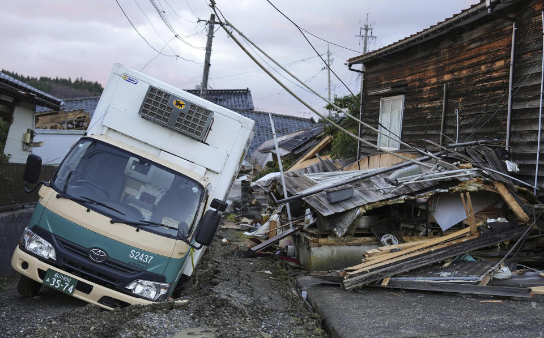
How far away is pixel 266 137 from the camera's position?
29.6 metres

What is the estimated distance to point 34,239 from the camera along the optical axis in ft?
16.3

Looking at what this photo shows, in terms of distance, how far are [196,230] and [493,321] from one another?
3.87 m

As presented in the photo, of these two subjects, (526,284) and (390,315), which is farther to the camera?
(526,284)

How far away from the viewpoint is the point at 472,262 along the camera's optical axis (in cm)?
700

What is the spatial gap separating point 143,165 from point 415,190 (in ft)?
17.0

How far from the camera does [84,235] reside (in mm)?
4852

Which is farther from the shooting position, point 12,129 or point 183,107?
point 12,129

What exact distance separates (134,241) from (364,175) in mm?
5296

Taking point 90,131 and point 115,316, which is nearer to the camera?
point 115,316

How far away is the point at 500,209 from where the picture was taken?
26.9ft

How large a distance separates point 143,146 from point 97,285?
2.13m

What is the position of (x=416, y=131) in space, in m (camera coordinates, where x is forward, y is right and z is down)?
(11.43, 3.97, -1.04)

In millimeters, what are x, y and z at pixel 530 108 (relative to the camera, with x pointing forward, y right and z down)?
(8023, 4973, -1168)

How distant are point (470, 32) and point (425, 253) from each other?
5781mm

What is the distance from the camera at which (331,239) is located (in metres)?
8.43

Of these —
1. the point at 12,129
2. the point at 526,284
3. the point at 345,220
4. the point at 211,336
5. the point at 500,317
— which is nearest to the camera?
the point at 211,336

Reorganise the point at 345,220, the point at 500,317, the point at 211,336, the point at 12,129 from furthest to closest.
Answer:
the point at 12,129, the point at 345,220, the point at 500,317, the point at 211,336

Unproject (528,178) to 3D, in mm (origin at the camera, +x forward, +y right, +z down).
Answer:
(7996, 4935, 174)

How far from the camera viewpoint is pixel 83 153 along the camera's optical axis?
5570 mm

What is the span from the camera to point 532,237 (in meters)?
7.16

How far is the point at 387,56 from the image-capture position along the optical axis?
12695 millimetres

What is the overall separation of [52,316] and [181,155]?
8.52 ft
